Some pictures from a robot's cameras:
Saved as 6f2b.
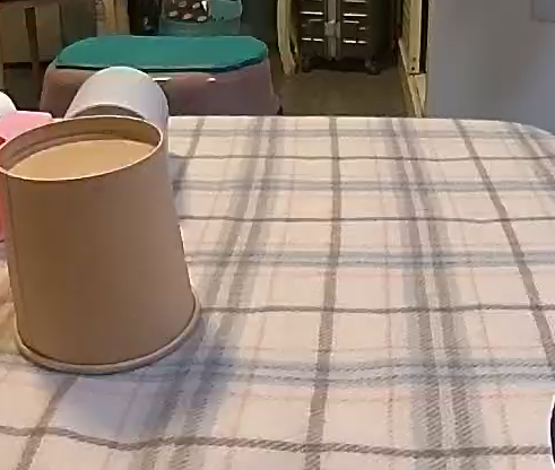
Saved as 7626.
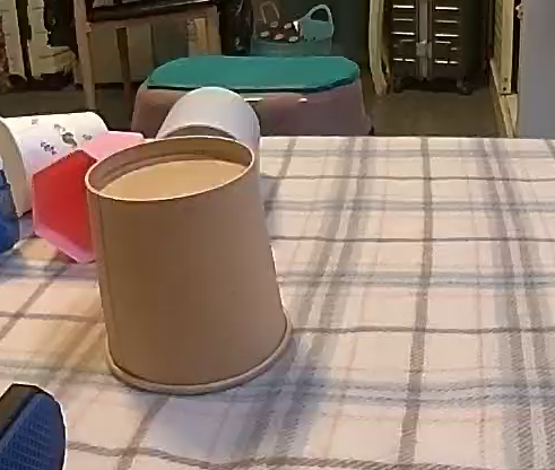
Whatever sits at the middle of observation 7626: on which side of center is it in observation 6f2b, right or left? Left
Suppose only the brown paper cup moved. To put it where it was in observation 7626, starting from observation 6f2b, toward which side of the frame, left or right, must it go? Right
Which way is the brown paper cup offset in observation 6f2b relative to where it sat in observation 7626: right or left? Left
